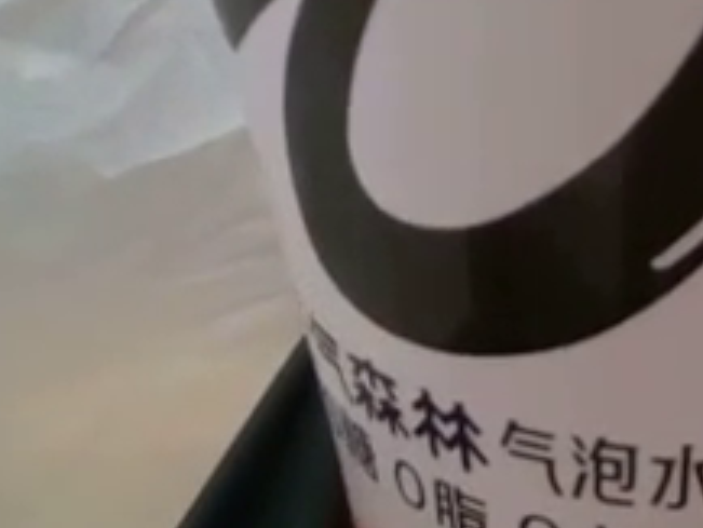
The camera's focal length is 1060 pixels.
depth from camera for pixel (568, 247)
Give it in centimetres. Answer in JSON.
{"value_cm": 5.6}
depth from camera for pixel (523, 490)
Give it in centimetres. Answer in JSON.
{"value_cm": 6.7}
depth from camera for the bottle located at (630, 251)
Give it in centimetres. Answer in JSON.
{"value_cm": 5.5}
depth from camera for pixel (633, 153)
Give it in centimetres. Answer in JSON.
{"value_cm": 5.2}
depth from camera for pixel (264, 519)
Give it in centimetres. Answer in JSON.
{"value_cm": 9.4}
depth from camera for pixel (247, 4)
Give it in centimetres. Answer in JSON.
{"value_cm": 6.2}
